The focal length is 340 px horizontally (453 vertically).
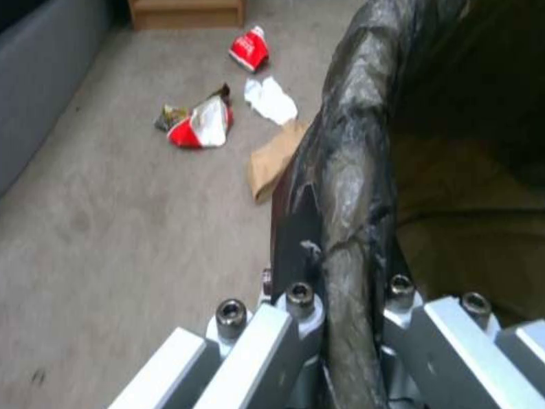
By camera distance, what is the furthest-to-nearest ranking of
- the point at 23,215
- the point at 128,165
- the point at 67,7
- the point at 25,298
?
the point at 67,7
the point at 128,165
the point at 23,215
the point at 25,298

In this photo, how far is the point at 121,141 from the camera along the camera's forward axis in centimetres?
81.4

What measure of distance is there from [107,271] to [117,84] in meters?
0.558

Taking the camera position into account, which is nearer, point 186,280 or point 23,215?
point 186,280

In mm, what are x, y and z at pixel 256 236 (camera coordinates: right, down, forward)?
(-30, 45, 615)

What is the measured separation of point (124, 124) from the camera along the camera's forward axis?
2.818 feet

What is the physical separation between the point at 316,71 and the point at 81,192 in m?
0.682

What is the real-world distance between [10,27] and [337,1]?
1125mm

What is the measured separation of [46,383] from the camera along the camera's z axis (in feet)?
1.499

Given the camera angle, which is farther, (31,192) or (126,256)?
(31,192)

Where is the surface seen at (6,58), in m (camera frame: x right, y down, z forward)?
(-0.541, -0.223, 0.691)

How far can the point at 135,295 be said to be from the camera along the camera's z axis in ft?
1.784

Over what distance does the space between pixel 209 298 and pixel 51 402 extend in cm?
22.9

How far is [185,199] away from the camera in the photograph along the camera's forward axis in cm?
68.1

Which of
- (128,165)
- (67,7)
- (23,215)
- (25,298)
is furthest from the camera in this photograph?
(67,7)

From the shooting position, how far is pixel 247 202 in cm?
67.0

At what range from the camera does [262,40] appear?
1037 mm

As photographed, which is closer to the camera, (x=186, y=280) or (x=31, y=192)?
(x=186, y=280)

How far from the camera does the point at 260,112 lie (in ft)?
2.838

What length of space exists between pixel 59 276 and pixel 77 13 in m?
0.652

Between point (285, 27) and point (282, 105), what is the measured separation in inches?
18.51

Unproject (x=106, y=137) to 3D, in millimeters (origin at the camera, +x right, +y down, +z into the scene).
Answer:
(-404, -123, 826)

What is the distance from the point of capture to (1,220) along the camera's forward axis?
654 millimetres
